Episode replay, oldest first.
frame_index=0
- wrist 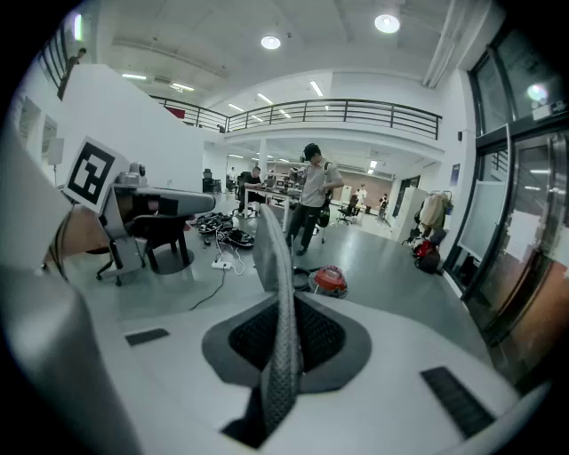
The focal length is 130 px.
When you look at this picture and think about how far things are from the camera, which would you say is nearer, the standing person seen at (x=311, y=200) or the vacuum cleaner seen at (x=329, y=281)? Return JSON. {"answer": "vacuum cleaner"}
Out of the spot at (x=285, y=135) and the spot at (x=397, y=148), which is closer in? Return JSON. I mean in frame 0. {"answer": "spot at (x=397, y=148)"}
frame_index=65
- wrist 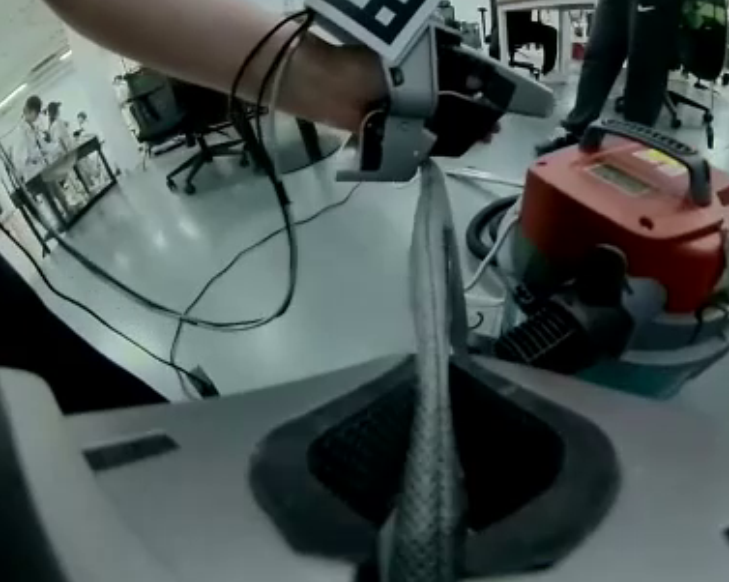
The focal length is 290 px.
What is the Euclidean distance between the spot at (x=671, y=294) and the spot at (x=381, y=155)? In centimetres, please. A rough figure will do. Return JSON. {"answer_cm": 25}
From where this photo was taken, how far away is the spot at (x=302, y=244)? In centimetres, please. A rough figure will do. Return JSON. {"answer_cm": 102}
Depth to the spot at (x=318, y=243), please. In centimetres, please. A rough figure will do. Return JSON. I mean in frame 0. {"answer_cm": 234}
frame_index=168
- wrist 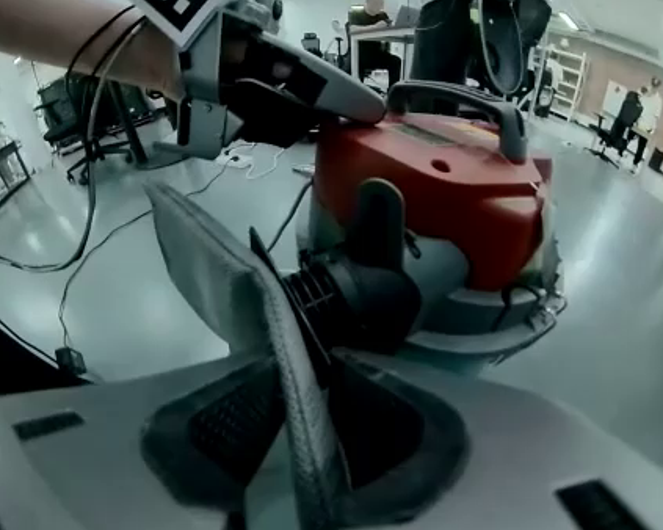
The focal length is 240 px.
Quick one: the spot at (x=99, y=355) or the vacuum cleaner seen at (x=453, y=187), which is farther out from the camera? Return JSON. {"answer": "spot at (x=99, y=355)"}
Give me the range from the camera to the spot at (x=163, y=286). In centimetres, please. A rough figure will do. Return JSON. {"answer_cm": 61}
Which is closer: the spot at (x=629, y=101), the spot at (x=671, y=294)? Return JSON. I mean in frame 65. {"answer": "spot at (x=671, y=294)"}
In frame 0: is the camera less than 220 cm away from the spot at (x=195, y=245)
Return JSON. {"answer": true}
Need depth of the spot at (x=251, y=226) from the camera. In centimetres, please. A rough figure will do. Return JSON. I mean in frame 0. {"answer_cm": 273}
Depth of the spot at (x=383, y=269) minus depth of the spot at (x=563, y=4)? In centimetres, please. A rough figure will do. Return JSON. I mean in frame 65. {"answer_cm": -13}
